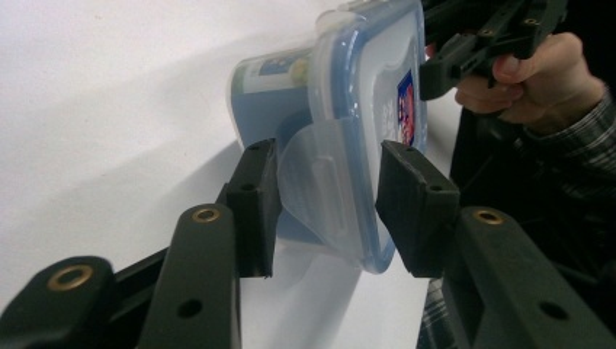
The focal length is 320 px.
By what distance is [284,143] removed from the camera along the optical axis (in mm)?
110

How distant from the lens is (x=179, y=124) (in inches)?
5.50

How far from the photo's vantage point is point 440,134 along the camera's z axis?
333mm

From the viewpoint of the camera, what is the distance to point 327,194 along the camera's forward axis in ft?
0.353

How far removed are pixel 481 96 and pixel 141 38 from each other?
0.233 m

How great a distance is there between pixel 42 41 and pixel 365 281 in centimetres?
17.3

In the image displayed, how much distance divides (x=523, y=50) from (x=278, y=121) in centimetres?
15.2

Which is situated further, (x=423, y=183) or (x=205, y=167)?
(x=205, y=167)

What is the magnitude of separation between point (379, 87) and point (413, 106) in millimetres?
59

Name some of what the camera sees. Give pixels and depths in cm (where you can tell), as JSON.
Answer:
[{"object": "clear box", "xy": [342, 109]}, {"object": "white table", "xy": [109, 109], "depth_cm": 12.3}]

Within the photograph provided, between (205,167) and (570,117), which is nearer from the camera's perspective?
(205,167)

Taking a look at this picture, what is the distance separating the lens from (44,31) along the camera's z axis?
0.123 meters

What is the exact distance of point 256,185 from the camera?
7.9 centimetres

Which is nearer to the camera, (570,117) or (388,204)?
(388,204)

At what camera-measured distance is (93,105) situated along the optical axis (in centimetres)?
12.0

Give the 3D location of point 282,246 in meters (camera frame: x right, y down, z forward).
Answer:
(-0.010, 0.031, 0.137)

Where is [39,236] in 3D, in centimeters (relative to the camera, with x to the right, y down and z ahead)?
(-7.8, 1.8, 9.1)

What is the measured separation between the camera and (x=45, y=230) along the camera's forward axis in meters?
0.093
